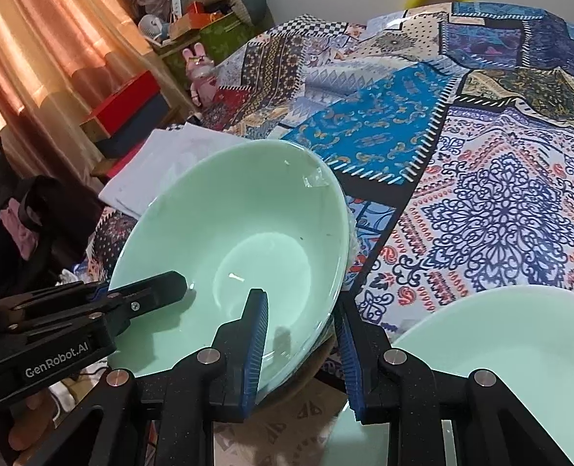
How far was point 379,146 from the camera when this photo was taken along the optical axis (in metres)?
0.309

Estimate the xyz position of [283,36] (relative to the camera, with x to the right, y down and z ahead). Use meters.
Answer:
(-0.017, -0.590, 0.765)

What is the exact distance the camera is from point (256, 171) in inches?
6.72

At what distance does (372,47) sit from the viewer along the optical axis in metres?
0.563

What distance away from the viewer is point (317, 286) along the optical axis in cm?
14.3

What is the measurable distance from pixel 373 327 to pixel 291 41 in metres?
0.895

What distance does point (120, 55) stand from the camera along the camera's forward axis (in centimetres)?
125.2

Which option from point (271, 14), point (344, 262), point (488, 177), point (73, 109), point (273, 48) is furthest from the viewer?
point (271, 14)

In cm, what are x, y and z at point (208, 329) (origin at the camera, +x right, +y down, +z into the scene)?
(-4.6, 5.6, 16.5)

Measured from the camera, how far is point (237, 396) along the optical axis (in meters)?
0.068

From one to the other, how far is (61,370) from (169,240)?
0.374 feet

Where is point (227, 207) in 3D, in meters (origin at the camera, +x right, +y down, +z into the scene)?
(-0.037, -0.016, 0.186)

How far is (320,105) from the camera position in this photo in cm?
51.4

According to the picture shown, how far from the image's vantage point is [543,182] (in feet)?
0.610

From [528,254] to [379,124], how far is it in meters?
0.238

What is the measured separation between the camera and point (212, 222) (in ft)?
0.622

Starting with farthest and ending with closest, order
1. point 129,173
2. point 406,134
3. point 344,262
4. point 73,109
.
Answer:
1. point 73,109
2. point 129,173
3. point 406,134
4. point 344,262

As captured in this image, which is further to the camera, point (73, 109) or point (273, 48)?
point (73, 109)

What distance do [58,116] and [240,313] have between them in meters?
1.542

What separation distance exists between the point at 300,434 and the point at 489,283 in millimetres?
151

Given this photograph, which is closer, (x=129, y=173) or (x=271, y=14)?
(x=129, y=173)

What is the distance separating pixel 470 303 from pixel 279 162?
0.426 ft

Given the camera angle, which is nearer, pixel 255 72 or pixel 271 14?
pixel 255 72
